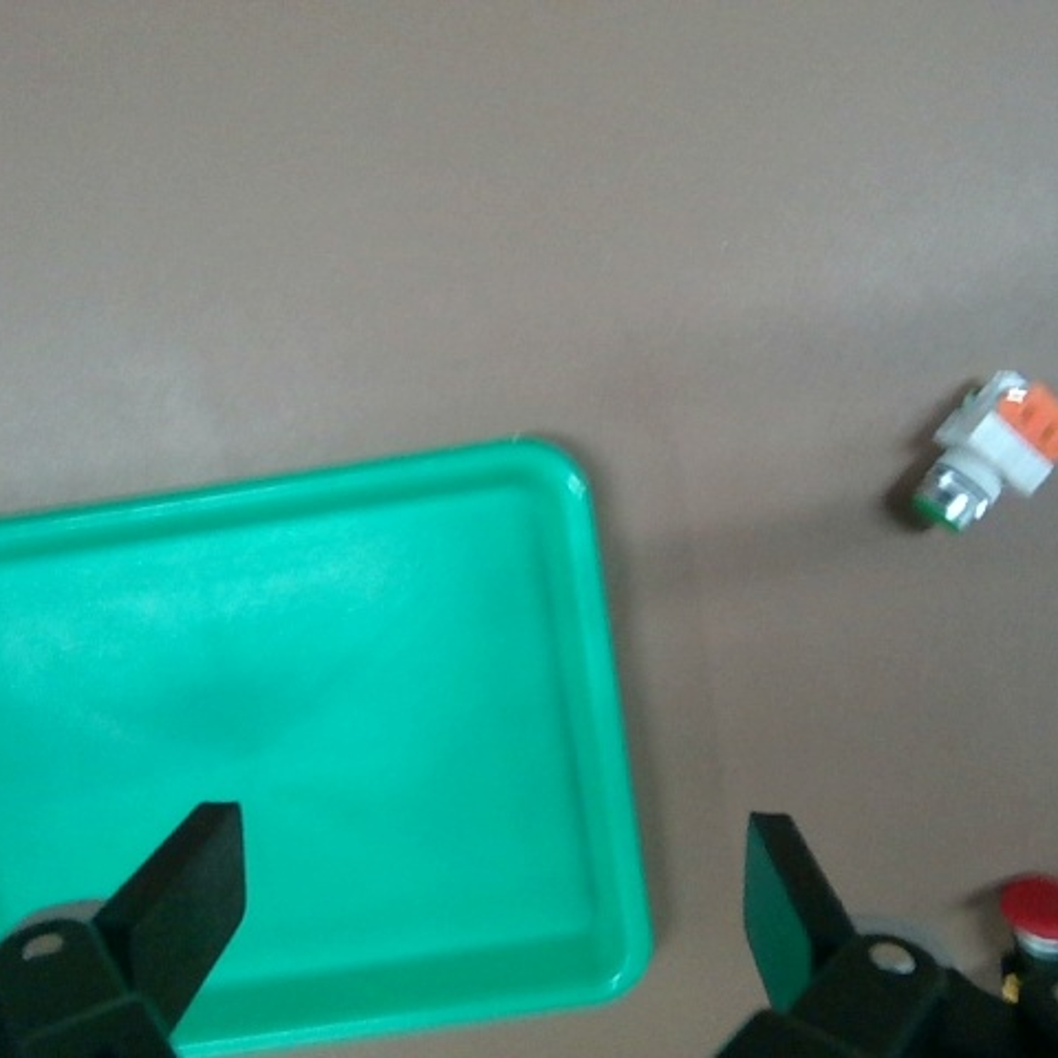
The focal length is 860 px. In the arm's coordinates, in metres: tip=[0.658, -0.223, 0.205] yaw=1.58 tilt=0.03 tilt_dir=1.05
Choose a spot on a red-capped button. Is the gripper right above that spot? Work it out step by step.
Red-capped button: at (1043, 904)
Spot straight below the gripper: (511, 631)
Error right in the image ≈ 0.239 m
Error up in the image ≈ -0.133 m
Image right, in the arm's axes = (cos(yaw), sin(yaw)) = (cos(1.58), sin(1.58)) = (-0.009, 1.000)
Image up, in the arm's axes = (-sin(yaw), cos(yaw)) = (-1.000, -0.009)
Move = error right · image right + error up · image up = 0.239 · (-0.009, 1.000) + (-0.133) · (-1.000, -0.009) = (0.131, 0.240) m
Target = tip + move = (0.658, -0.223) + (0.131, 0.240) = (0.789, 0.017) m
Distance to move = √(0.131² + 0.240²) = 0.273 m
Lined up (within 0.02 m)? 0.273 ≥ 0.02, so no
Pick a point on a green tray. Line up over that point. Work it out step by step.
Green tray: at (358, 651)
Spot straight below the gripper: (511, 631)
Error right in the image ≈ -0.067 m
Error up in the image ≈ -0.007 m
Image right, in the arm's axes = (cos(yaw), sin(yaw)) = (cos(1.58), sin(1.58)) = (-0.009, 1.000)
Image up, in the arm's axes = (-sin(yaw), cos(yaw)) = (-1.000, -0.009)
Move = error right · image right + error up · image up = -0.067 · (-0.009, 1.000) + (-0.007) · (-1.000, -0.009) = (0.008, -0.067) m
Target = tip + move = (0.658, -0.223) + (0.008, -0.067) = (0.666, -0.290) m
Distance to move = √(0.008² + (-0.067)²) = 0.067 m
Lined up before moving (within 0.02 m)? 0.067 ≥ 0.02, so no
